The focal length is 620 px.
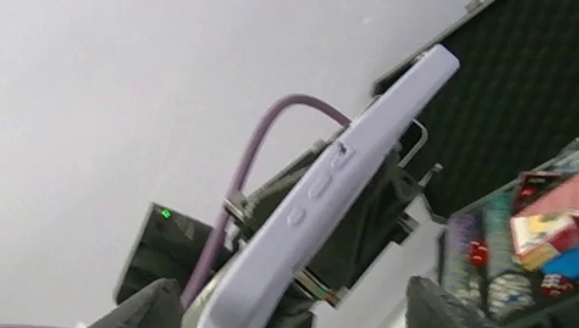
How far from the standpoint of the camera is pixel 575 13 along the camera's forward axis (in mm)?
693

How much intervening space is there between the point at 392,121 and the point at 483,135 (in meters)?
0.579

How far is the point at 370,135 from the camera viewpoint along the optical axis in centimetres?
20.1

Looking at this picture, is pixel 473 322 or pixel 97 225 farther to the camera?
pixel 97 225

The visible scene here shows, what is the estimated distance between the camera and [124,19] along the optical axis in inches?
29.69

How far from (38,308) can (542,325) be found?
57.9 cm

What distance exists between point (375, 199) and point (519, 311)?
33.1 cm

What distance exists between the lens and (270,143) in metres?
0.813

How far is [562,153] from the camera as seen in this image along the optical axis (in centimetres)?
66.2

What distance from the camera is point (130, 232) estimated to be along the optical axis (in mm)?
778

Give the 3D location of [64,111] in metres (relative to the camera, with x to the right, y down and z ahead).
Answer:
(-0.267, -0.061, 0.746)

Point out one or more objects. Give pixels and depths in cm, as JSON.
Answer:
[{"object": "lilac case", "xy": [313, 225], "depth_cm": 17.9}]

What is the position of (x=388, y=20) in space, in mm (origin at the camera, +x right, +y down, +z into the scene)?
(130, -187, 838)

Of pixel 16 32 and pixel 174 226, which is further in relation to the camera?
pixel 16 32

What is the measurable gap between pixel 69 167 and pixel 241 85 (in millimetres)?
232

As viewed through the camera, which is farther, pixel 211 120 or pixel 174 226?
pixel 211 120

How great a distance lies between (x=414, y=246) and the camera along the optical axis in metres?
0.881

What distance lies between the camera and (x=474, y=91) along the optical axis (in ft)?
2.492
